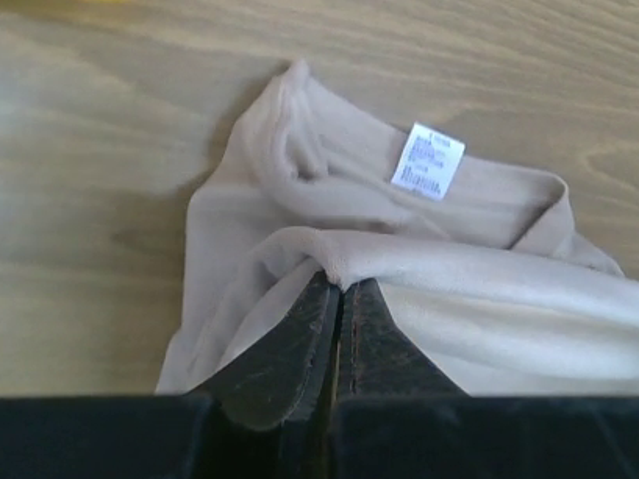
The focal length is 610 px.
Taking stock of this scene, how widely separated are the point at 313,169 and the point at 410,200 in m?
0.053

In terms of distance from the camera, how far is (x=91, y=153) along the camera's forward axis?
24.1 centimetres

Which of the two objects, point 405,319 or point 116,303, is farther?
point 116,303

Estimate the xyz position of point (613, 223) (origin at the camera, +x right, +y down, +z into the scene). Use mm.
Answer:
(177, -9, 354)

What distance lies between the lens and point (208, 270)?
0.256 metres

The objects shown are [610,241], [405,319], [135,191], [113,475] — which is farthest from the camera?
[610,241]

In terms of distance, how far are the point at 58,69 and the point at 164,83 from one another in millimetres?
38

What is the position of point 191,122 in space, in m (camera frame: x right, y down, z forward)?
(-0.052, -0.048, 0.254)

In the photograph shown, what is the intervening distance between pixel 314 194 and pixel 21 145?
11.3cm

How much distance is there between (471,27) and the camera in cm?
29.9

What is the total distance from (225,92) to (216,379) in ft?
0.627

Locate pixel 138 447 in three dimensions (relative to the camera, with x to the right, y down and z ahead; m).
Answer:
(-0.010, 0.011, 0.034)

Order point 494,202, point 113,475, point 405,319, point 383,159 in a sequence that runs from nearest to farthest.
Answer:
1. point 113,475
2. point 405,319
3. point 383,159
4. point 494,202

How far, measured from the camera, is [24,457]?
0.034 meters

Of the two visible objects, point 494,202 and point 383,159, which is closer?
point 383,159

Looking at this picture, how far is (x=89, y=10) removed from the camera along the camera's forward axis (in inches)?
9.21

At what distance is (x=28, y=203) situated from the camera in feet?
0.771

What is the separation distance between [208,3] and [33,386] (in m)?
0.165

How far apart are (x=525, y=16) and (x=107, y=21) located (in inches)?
8.15

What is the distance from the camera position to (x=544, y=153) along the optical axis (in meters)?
0.327

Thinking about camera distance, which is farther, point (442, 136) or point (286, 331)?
point (442, 136)

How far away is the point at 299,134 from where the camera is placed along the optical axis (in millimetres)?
260

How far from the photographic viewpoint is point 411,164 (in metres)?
0.288
